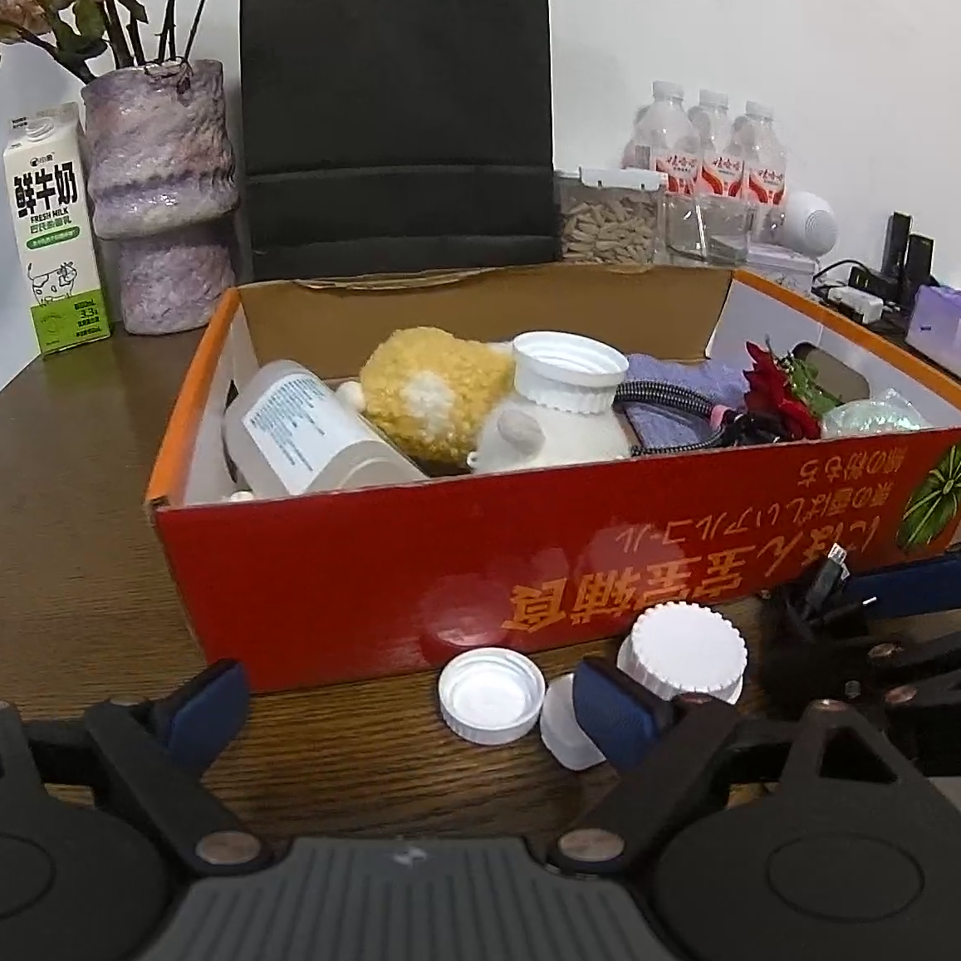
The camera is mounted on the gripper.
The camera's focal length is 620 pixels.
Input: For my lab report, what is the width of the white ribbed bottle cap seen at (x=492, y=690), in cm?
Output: 3.0 cm.
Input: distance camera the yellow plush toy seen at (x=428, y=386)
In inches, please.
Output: 9.6 in.
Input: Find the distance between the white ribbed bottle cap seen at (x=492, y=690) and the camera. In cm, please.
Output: 16.9 cm.
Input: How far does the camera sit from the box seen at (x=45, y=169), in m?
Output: 0.415 m.
